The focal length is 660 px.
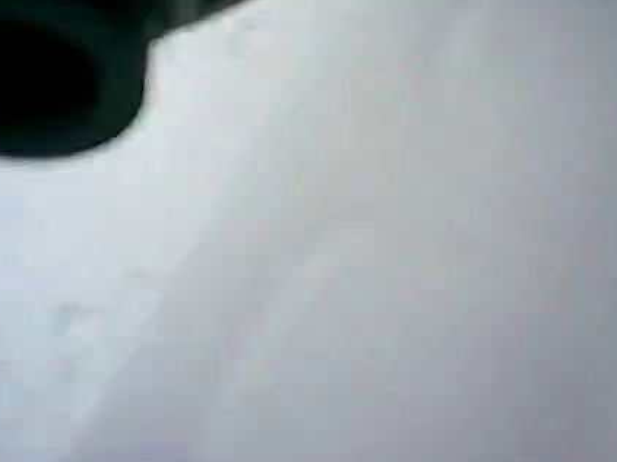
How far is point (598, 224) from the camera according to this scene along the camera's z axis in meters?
0.212

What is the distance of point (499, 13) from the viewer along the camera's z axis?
0.196 metres

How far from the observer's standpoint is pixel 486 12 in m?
0.196

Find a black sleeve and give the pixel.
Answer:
(5, 72)

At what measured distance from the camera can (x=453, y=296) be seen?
0.221 metres

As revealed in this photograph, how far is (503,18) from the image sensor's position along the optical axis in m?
0.196

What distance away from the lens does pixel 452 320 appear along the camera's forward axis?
0.224 meters
